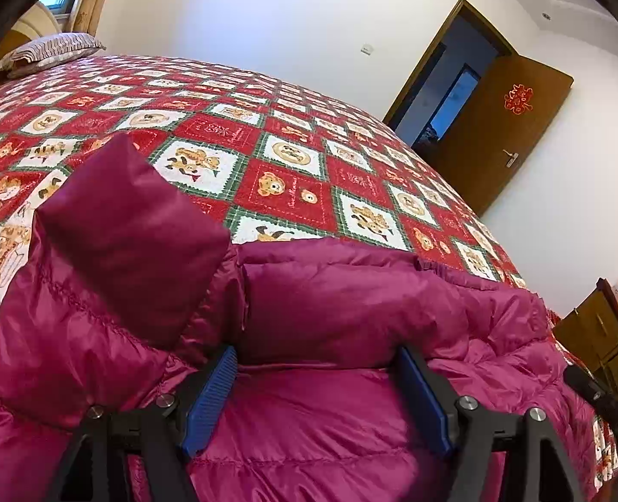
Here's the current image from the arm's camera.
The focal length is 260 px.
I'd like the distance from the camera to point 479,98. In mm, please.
1868 mm, roughly.

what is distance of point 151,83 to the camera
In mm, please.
Approximately 406 mm.

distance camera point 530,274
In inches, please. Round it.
Its depth is about 55 in.

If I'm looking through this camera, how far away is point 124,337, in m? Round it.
I'd say 0.08 m.

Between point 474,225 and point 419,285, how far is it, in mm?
About 490 mm.

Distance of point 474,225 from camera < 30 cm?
No.

